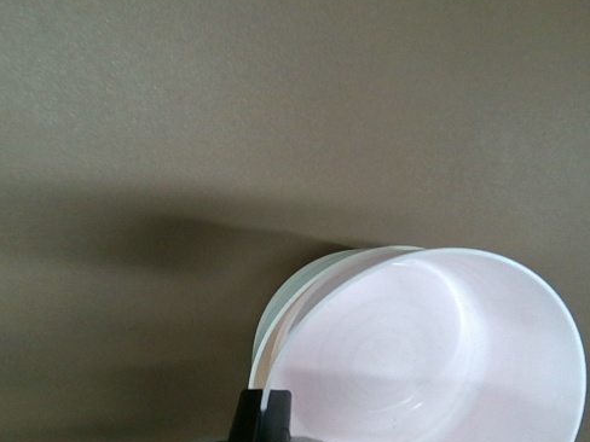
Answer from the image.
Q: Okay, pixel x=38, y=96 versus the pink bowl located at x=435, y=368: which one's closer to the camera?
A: Pixel x=38, y=96, by the look of it.
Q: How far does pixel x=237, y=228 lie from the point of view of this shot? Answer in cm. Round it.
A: Maybe 21 centimeters.
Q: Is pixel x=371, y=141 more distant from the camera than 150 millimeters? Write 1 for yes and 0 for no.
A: 1
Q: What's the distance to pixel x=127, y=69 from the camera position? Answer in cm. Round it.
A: 19 centimeters, roughly.
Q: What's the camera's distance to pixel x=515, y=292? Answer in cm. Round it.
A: 17 centimeters, roughly.
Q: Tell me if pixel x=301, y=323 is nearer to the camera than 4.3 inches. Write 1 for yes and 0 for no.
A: 0
